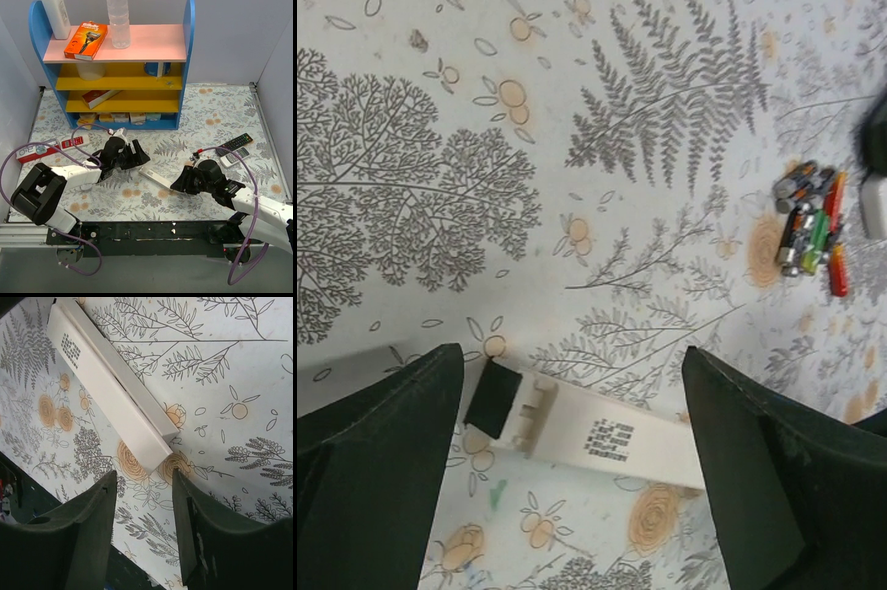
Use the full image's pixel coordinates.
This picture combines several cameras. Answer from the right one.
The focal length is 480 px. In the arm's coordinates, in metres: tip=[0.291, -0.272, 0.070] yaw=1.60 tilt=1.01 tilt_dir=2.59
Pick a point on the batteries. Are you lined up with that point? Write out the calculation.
Batteries: at (811, 228)
Spot straight below the gripper: (490, 337)
Error right in the image ≈ 0.232 m
Error up in the image ≈ 0.050 m
Image right, in the arm's axes = (cos(yaw), sin(yaw)) = (cos(1.60), sin(1.60)) = (-0.029, 1.000)
Image up, in the arm's axes = (-sin(yaw), cos(yaw)) = (-1.000, -0.029)
Move = error right × image right + error up × image up = 0.232 × (-0.029, 1.000) + 0.050 × (-1.000, -0.029) = (-0.057, 0.231) m
Target = tip + move = (0.291, -0.272) + (-0.057, 0.231) = (0.234, -0.041) m
Length of the move = √((-0.057)² + 0.231²) = 0.238 m
Lined up (within 0.02 m)? 0.238 ≥ 0.02, so no
